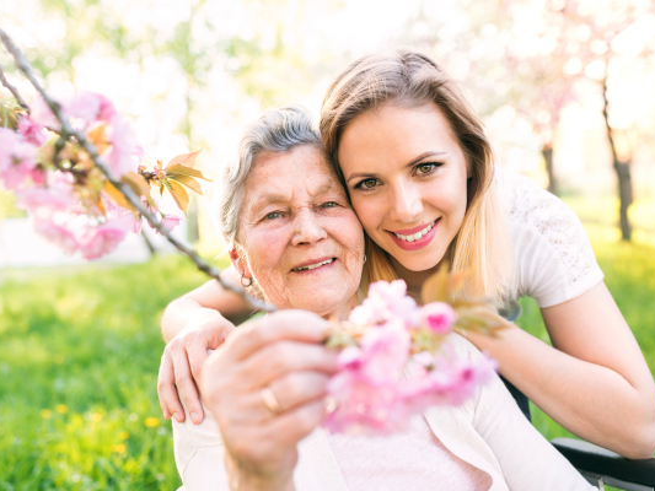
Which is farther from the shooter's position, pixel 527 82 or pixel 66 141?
pixel 527 82

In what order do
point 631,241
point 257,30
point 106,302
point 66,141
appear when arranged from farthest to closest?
1. point 257,30
2. point 631,241
3. point 106,302
4. point 66,141

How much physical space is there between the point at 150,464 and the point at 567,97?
34.6 ft

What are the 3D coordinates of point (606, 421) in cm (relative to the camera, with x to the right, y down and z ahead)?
(93, 59, 174)

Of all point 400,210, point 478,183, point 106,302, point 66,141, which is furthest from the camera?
point 106,302

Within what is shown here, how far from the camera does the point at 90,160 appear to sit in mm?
762

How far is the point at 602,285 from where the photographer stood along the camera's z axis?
204cm

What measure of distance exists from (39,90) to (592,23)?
955 cm

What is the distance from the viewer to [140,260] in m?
12.6

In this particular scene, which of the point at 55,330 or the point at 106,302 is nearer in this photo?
the point at 55,330

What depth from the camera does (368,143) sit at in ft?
5.82

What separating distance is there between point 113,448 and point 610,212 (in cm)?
1821

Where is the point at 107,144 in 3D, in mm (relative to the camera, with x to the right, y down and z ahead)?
(-327, -151, 767)

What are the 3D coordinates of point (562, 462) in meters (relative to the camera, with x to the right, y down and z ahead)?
(0.77, 0.72, 1.72)

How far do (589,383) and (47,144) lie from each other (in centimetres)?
175

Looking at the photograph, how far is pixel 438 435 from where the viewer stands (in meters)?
1.68

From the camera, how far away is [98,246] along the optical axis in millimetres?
809

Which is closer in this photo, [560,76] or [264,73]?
[560,76]

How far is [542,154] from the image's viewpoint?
11.9 m

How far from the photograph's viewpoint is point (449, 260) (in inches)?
85.1

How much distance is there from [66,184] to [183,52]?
11417 mm

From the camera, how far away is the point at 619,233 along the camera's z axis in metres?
10.4

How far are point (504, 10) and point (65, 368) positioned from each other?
8.70 m
